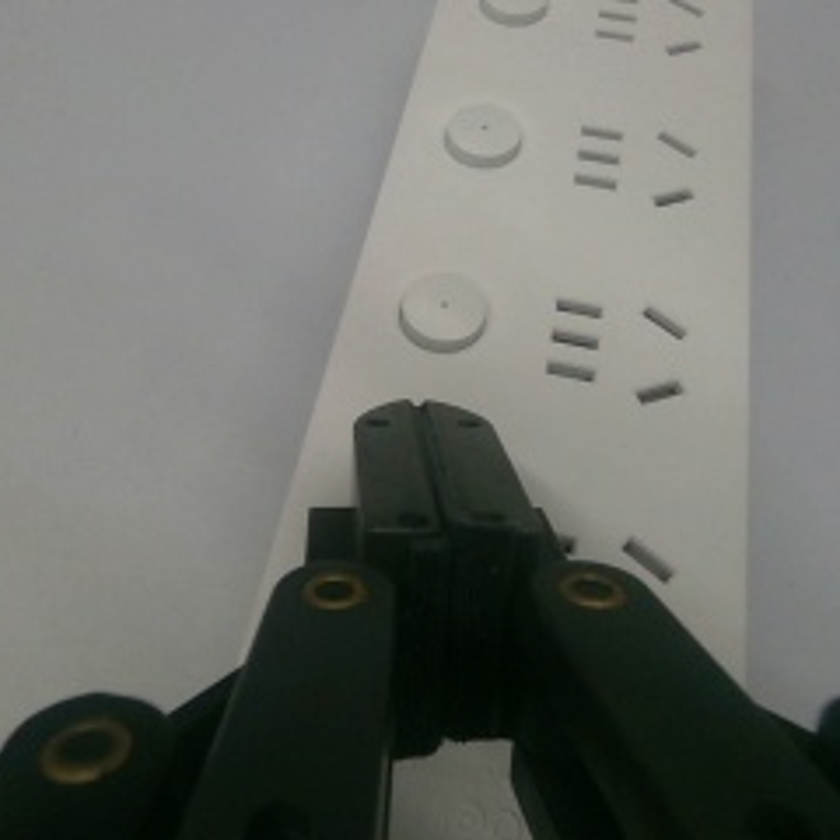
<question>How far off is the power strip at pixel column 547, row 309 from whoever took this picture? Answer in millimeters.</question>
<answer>134 mm</answer>
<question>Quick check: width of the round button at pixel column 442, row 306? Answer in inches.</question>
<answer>0.6 in</answer>
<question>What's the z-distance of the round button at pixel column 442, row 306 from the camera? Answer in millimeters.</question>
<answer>133 mm</answer>
